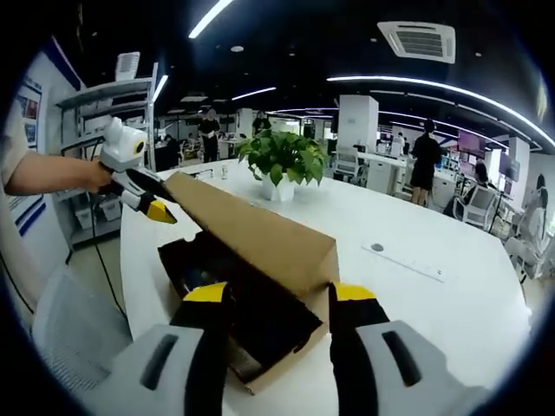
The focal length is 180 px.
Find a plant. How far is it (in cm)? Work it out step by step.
Pixel: (278, 153)
Opposite edges: (239, 153), (324, 164)
Size in the image = sqrt((324 - 239)**2 + (164 - 153)**2) = 86 px
Actual size ~ 34.2 cm
Distance = focal length * actual size / size in the image = 180 * 34.2 / 86 = 71.6 cm
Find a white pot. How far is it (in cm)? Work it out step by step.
Pixel: (282, 192)
Opposite edges: (261, 188), (294, 187)
Size in the image = sqrt((294 - 261)**2 + (188 - 187)**2) = 33 px
Actual size ~ 13.9 cm
Distance = focal length * actual size / size in the image = 180 * 13.9 / 33 = 75.8 cm
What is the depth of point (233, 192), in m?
0.867
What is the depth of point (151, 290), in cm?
28.4
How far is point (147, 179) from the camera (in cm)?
27.4
